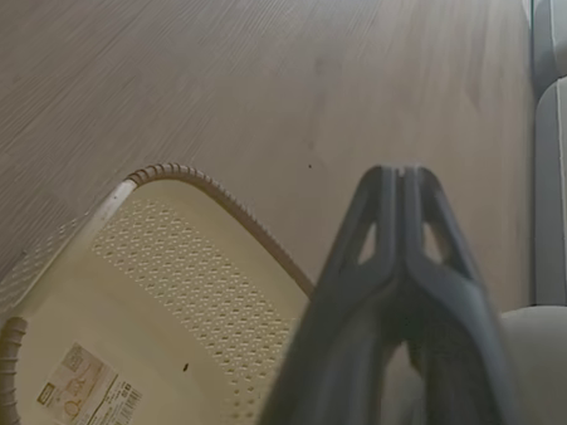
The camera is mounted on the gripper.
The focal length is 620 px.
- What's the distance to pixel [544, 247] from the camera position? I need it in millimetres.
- 1406 mm.
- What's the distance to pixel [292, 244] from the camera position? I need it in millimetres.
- 805 mm.
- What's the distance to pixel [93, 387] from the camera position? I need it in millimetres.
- 566 mm.
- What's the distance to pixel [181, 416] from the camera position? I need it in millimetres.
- 621 mm.
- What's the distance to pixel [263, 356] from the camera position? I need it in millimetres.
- 614 mm.
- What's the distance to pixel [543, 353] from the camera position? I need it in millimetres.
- 725 mm.
